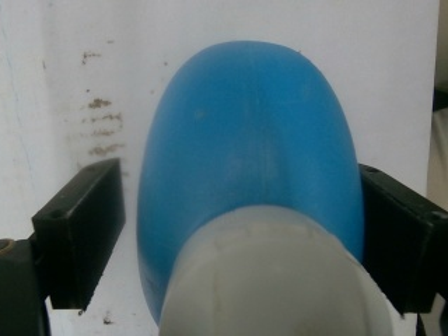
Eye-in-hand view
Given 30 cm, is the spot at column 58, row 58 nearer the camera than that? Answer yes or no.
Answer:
yes
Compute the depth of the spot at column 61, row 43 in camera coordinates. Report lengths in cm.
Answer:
20.3
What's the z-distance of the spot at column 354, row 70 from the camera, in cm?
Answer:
22.0
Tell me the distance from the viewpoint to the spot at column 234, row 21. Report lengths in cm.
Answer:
20.8
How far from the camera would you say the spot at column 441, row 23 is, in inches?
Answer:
13.6
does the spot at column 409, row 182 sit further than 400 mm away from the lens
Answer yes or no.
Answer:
no
